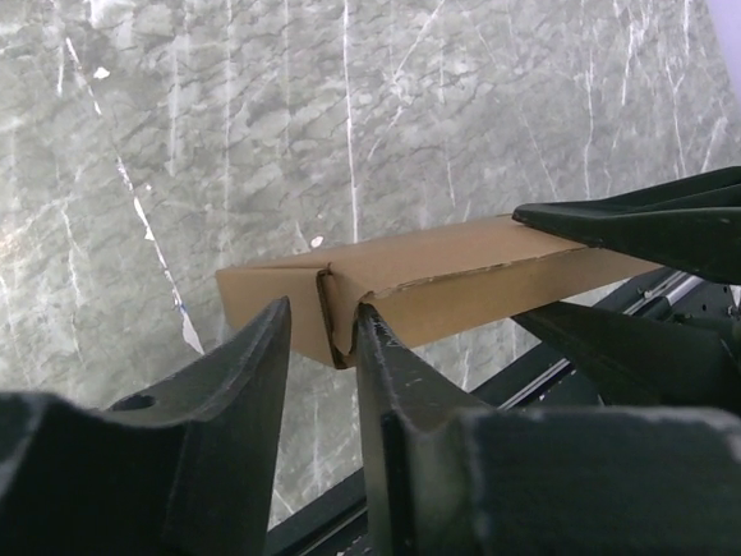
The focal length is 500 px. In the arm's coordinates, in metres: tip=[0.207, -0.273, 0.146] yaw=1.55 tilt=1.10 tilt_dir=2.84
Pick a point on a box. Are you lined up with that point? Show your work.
Box: pixel (438, 281)
Spot straight below the gripper: (315, 312)
Gap right in the image ≈ 0.041 m
Gap up in the image ≈ 0.011 m
Image right, in the arm's axes = (cos(yaw), sin(yaw)) = (cos(1.55), sin(1.55)) = (0.021, 1.000)
Image up, in the arm's axes = (-sin(yaw), cos(yaw)) = (-1.000, 0.021)
Move = gap right × image right + gap up × image up = 0.041 × (0.021, 1.000) + 0.011 × (-1.000, 0.021) = (-0.010, 0.041) m
Target = tip + move = (0.207, -0.273) + (-0.010, 0.041) = (0.197, -0.232) m
Length of the move = √((-0.010)² + 0.041²) = 0.042 m
Lined up (within 0.02 m)? 0.042 ≥ 0.02, so no
